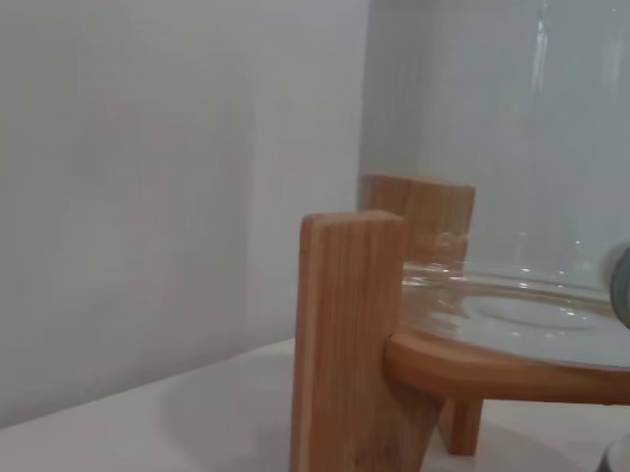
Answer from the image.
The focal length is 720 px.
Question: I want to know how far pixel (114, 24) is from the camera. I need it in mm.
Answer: 387 mm, roughly.

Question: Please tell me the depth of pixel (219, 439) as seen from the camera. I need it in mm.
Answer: It's roughly 378 mm from the lens.

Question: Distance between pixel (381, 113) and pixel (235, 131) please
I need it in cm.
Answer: Somewhere around 22.3 cm.

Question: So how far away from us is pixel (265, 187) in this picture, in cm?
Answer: About 49.3 cm.

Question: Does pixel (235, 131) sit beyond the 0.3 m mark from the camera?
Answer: yes

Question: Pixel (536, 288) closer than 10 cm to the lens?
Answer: no

